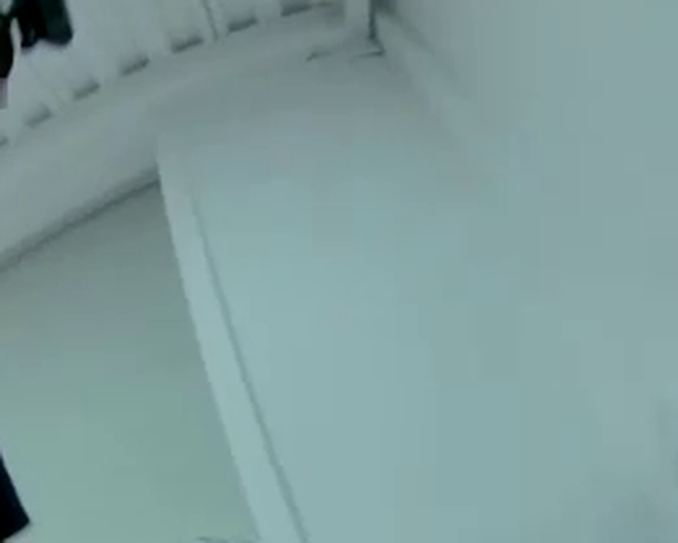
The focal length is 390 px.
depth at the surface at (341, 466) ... 864 mm
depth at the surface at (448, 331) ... 1035 mm
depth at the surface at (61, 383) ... 1202 mm
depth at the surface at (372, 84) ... 1590 mm
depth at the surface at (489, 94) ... 1186 mm
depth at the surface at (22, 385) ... 1226 mm
